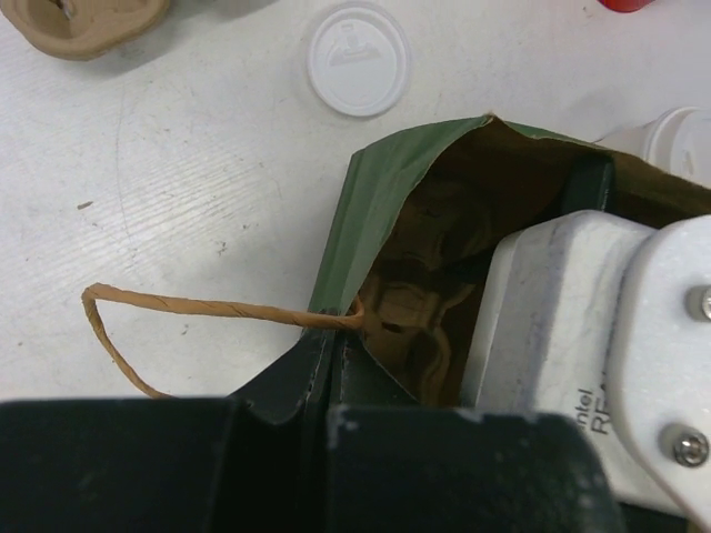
estimated depth of pixel (391,112): 41.1 centimeters
estimated depth of pixel (356,355): 10.2 centimeters
estimated depth of pixel (138,401): 3.4 centimeters
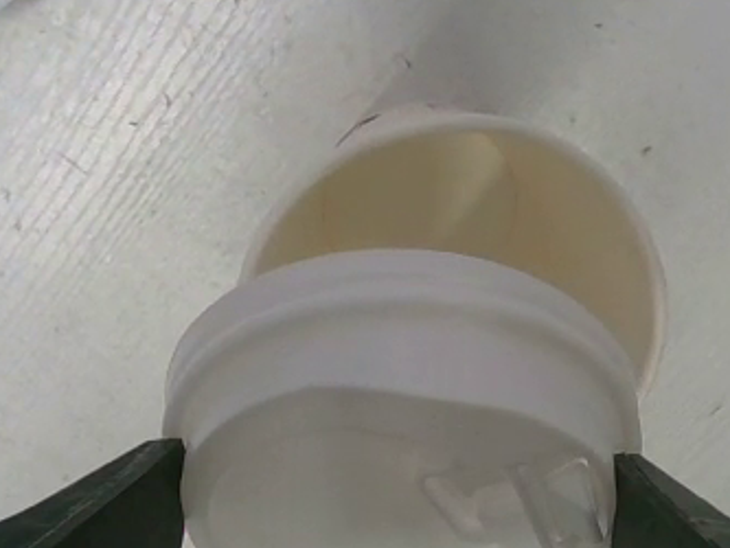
estimated depth of pixel (457,95): 26.7 centimeters
estimated depth of pixel (64,527): 10.2 centimeters
estimated depth of pixel (562,489): 12.9 centimeters
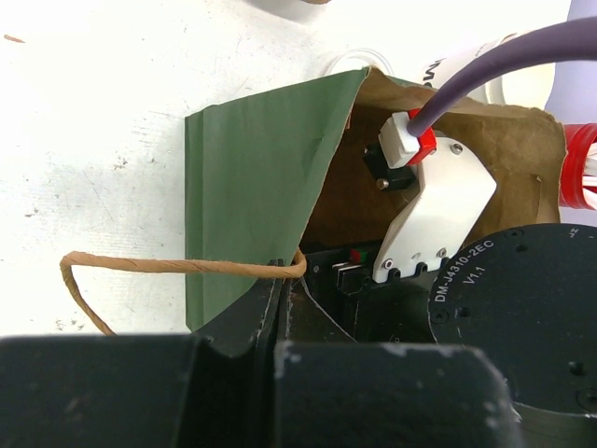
estimated depth of pixel (584,287): 10.1 centimeters
estimated depth of pixel (22,143): 28.4 centimeters
estimated depth of pixel (355,253): 18.6 centimeters
